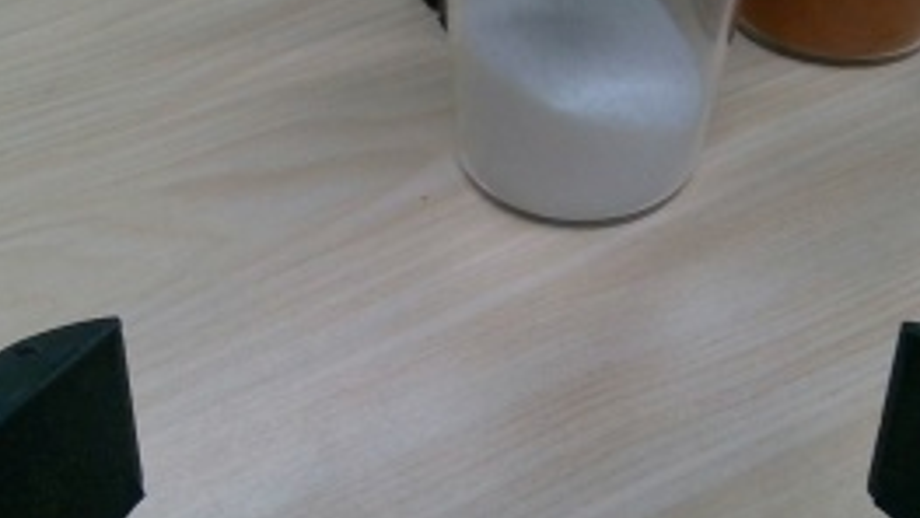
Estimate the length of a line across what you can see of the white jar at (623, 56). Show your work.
True size ~ 7.2 cm
Edge pixels: (456, 56), (722, 56)
Apparent size = 722 - 456 = 266 px
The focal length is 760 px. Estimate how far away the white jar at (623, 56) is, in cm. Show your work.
Distance from the camera = focal length * true size / apparent size = 760 * 7.2 / 266 = 20.6 cm
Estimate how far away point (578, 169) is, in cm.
20.9
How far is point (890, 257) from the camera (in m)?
0.207
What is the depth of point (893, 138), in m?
0.235
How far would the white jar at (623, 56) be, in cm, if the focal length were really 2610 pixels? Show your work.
Distance from the camera = focal length * true size / apparent size = 2610 * 7.2 / 266 = 70.6 cm
